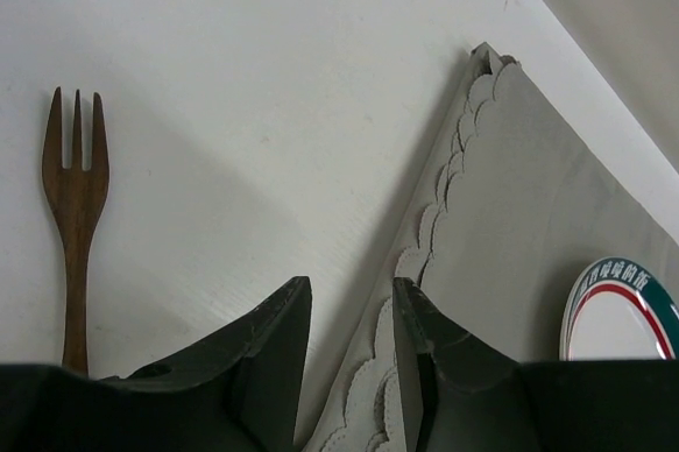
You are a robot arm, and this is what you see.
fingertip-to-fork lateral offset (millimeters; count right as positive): -116
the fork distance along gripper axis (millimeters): 49
